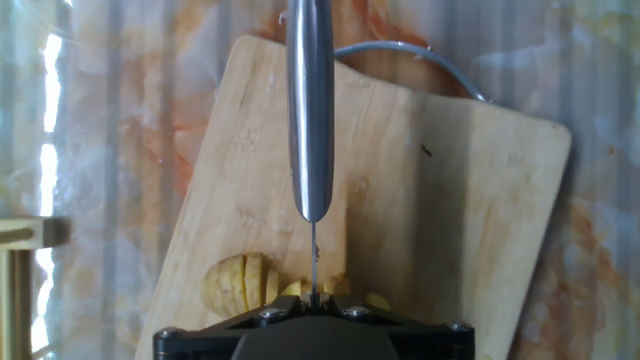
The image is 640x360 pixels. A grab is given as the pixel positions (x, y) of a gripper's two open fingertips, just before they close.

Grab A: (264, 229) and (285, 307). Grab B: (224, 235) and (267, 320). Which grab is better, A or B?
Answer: B

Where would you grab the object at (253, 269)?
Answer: [[226, 242], [252, 318]]

